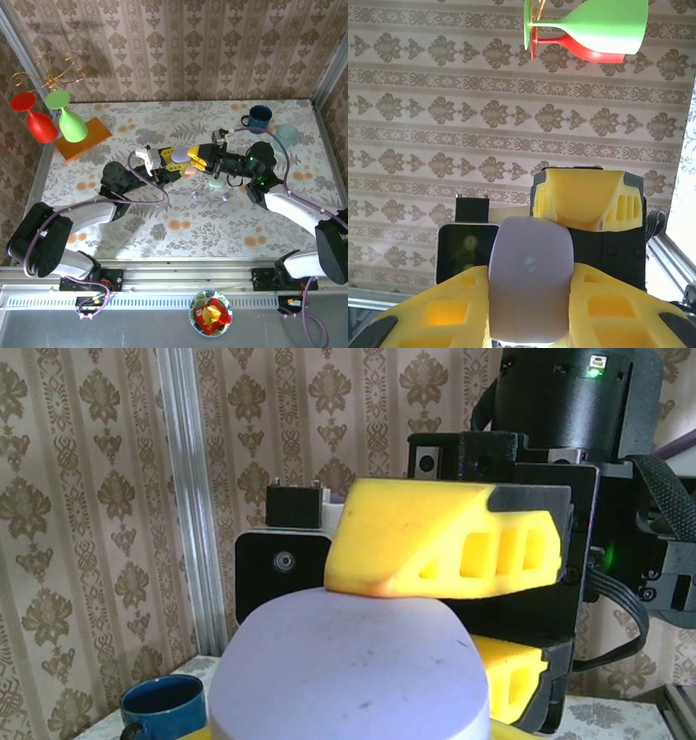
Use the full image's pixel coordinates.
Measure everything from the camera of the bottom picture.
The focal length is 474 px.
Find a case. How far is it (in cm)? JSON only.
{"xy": [349, 703], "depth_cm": 5.8}
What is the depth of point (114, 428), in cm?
67.3
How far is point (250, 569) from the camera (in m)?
0.185
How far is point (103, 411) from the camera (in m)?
0.655
